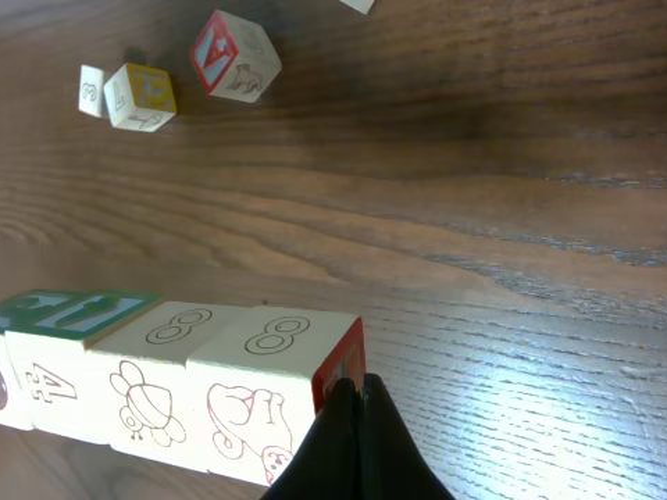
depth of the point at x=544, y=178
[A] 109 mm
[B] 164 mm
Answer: B
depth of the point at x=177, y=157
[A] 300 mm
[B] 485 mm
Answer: A
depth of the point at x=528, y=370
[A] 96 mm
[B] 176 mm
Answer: B
